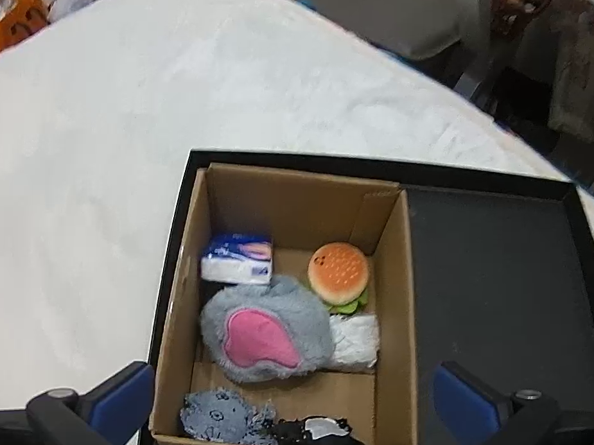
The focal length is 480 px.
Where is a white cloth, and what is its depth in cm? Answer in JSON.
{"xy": [355, 343], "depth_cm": 35.2}
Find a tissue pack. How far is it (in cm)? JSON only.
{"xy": [236, 261], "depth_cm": 34.6}
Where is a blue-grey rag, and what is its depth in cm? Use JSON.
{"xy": [225, 417], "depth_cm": 30.9}
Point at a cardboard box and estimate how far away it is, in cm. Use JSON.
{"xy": [174, 340], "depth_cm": 29.1}
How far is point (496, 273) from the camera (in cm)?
43.5
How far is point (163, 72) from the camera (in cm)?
57.1
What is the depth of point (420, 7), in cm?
75.9
